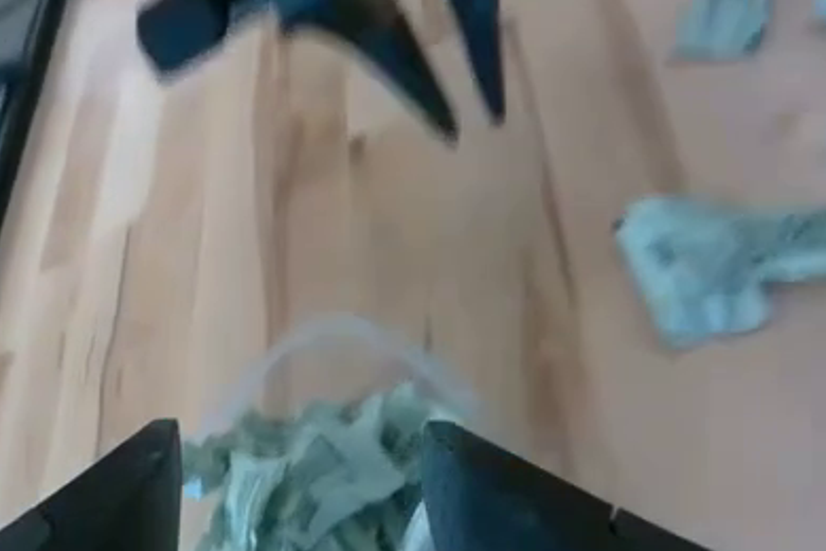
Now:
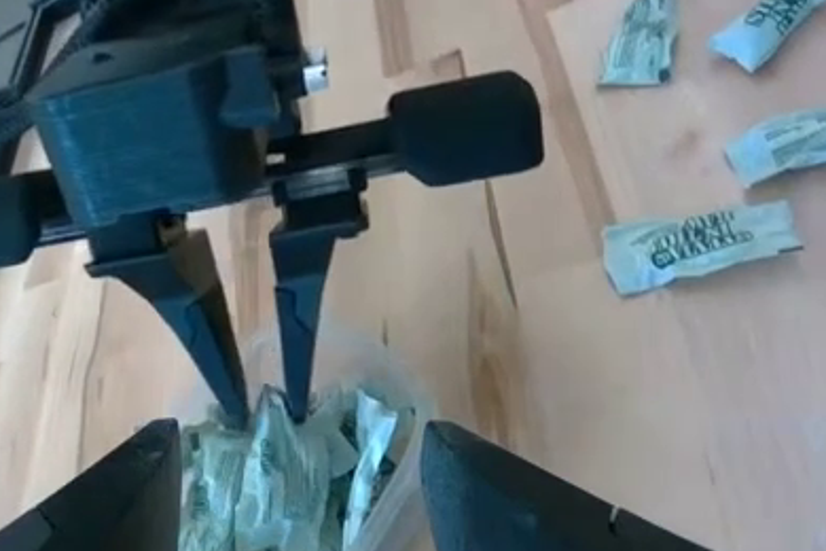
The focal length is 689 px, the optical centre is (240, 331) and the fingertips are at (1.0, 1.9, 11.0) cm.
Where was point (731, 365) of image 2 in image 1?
out of view
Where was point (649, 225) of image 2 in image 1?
[737, 221]
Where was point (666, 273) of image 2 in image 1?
[755, 275]
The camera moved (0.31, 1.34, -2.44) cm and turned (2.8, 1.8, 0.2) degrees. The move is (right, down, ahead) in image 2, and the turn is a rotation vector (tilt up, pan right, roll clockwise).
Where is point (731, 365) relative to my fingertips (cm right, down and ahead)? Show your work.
Match in image 1: out of view, so can't triangulate
Depth ≈ 22.4 cm
Right of the camera ≈ 16.2 cm
Down from the camera ≈ 1.1 cm
Offset = (right, down, depth) - fingertips = (16.2, 1.1, 22.4) - (1.0, 1.9, 11.0) = (15.2, -0.8, 11.4) cm
Between the fingers? no
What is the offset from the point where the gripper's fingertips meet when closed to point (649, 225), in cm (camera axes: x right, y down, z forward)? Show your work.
Match in image 1: (737, 221)
Lens distortion: small
Without the rotation = (737, 221) rotated by (-2.8, -1.8, -0.2) degrees = (701, 256)
Shift in x = 701 - 649 = 52 px
Pixels from centre = 701 - 240 = 461 px
Depth = (focal length * move right - pixels from centre * move ahead) / shift = (689 * 0.31 - 461 * (-2.44)) / 52 = (213.59 - (-1124.84)) / 52 = 1338.43 / 52 = 25.7 cm
Right of the camera = (x - centre x) * depth / focal length = (649 - 240) * 25.7 / 689 = 15.3 cm
Down from the camera = (y - centre y) * depth / focal length = (225 - 331) * 25.7 / 689 = -4.0 cm
Offset = (right, down, depth) - fingertips = (15.3, -4.0, 25.7) - (1.0, 1.9, 11.0) = (14.3, -5.9, 14.7) cm
Between the fingers? no
